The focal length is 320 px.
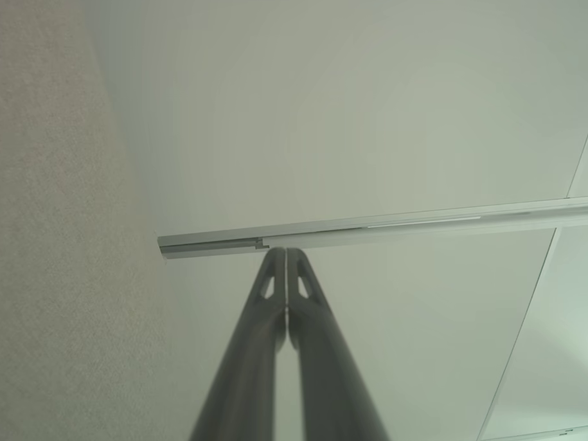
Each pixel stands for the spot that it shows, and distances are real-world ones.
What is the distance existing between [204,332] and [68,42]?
74.0cm

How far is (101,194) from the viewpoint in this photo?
0.272 m

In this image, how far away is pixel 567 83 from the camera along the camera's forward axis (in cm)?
66.1

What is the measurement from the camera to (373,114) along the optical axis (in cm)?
65.2

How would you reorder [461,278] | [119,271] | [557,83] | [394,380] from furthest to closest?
[394,380]
[461,278]
[557,83]
[119,271]

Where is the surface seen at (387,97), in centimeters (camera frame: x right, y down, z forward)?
(18.7, -24.7, 64.1)

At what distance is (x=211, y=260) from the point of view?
0.757 metres

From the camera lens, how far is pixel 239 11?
0.554 meters

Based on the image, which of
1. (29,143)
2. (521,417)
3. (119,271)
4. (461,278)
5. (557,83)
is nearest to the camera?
(29,143)

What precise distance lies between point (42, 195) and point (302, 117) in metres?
0.512

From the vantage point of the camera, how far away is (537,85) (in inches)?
25.92

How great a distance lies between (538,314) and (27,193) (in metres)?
1.224

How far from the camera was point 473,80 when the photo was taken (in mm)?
643

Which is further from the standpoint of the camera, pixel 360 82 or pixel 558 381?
pixel 558 381

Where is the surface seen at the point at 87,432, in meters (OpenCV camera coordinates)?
(-0.147, 0.151, 0.208)

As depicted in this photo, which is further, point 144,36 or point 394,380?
point 394,380

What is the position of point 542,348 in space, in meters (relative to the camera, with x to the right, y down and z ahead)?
(0.823, 0.423, 1.005)

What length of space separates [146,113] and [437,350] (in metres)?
1.015

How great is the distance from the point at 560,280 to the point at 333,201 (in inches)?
29.13

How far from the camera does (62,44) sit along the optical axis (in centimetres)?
24.5

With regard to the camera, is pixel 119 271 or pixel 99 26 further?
pixel 99 26

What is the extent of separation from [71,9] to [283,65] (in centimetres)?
38.8

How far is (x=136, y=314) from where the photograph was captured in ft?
0.996
